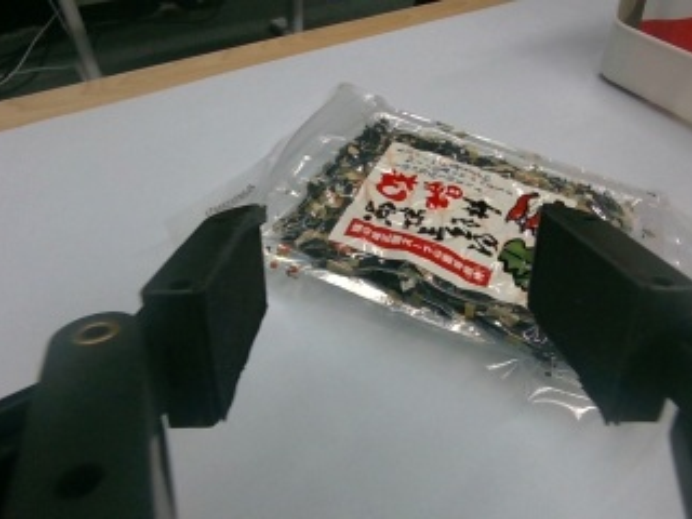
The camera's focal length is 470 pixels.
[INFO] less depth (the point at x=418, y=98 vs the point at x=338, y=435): point at x=338, y=435
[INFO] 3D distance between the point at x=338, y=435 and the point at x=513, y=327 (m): 0.091
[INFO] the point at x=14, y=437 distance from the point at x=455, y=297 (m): 0.183
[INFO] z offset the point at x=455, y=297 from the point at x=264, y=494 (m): 0.045
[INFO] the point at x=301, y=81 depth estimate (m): 0.378
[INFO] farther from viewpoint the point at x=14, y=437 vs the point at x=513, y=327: point at x=513, y=327
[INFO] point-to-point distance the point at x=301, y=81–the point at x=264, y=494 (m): 0.307
